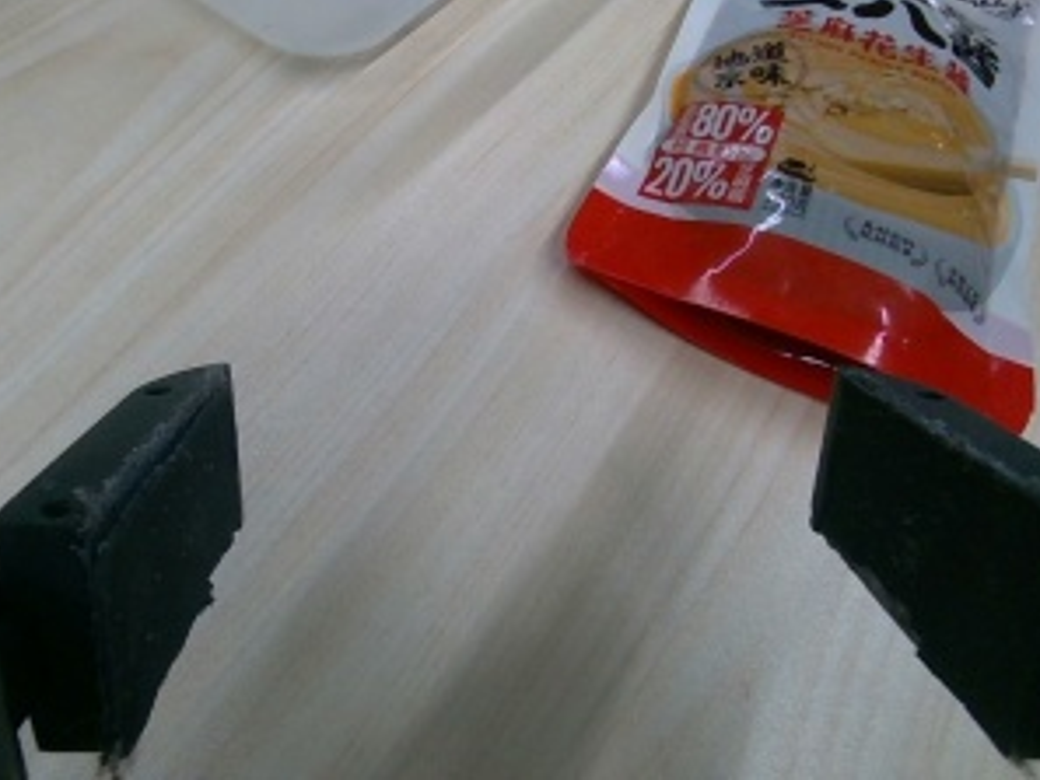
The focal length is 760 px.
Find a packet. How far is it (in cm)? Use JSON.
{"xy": [803, 222], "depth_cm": 14.7}
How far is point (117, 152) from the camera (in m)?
0.17
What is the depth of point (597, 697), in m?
0.12
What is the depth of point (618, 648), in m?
0.13
